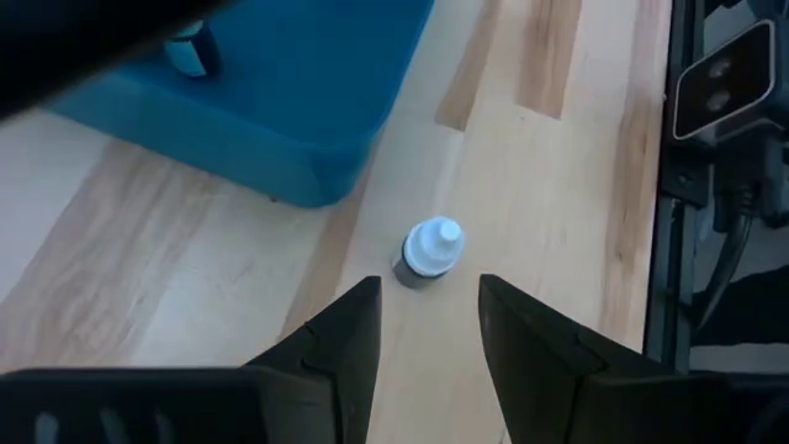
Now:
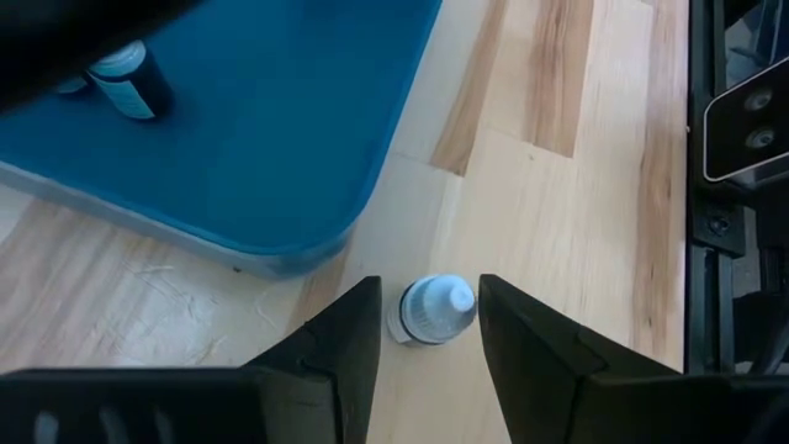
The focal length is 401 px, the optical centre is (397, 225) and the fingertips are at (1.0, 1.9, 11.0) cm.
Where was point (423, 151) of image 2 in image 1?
[429, 110]
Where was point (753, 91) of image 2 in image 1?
[716, 61]
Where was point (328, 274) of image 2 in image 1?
[347, 211]
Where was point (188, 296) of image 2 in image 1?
[235, 220]
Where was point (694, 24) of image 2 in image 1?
[677, 7]
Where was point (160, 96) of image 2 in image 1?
[212, 59]
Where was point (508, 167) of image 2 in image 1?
[503, 125]
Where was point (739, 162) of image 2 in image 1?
[701, 122]
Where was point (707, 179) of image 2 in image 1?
[675, 138]
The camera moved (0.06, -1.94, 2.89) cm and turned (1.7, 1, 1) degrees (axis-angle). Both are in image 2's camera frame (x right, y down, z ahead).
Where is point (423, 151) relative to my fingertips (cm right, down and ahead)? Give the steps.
In image 1: (429, 110)
Lens distortion: small
With the camera's turn undone = (429, 110) rotated by (-1.7, -1, -1) degrees = (420, 122)
Shift in y = 122 - 151 = -29 px
Pixels from centre = 122 - 225 = -103 px
Depth = (focal length × move down - pixels from centre × move ahead) / shift = (401 × (-1.94) - (-103) × 2.89) / (-29) = (-777.94 - (-297.67)) / (-29) = -480.27 / (-29) = 16.6 cm
Right of the camera = (x - centre x) × depth / focal length = (423 - 397) × 16.6 / 401 = 1.1 cm
Down from the camera = (y - centre y) × depth / focal length = (151 - 225) × 16.6 / 401 = -3.1 cm
Offset = (right, down, depth) - fingertips = (1.1, -3.1, 16.6) - (1.0, 1.9, 11.0) = (0.1, -5.0, 5.6) cm
Is that point where the fingertips would close? no
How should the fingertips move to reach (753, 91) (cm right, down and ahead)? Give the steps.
In image 1: (716, 61)
Lens distortion: small
With the camera's turn undone = (716, 61) rotated by (-1.7, -1, -1) degrees = (698, 71)
Shift in x = 698 - 753 = -55 px
Pixels from centre = 698 - 397 = 301 px
Depth = (focal length × move right - pixels from centre × move ahead) / shift = (401 × 0.06 - 301 × 2.89) / (-55) = (24.06 - 869.89) / (-55) = -845.83 / (-55) = 15.4 cm
Right of the camera ≈ 13.9 cm
Down from the camera ≈ -5.2 cm
Offset = (right, down, depth) - fingertips = (13.9, -5.2, 15.4) - (1.0, 1.9, 11.0) = (12.9, -7.1, 4.4) cm
Is that point where the fingertips would close? no
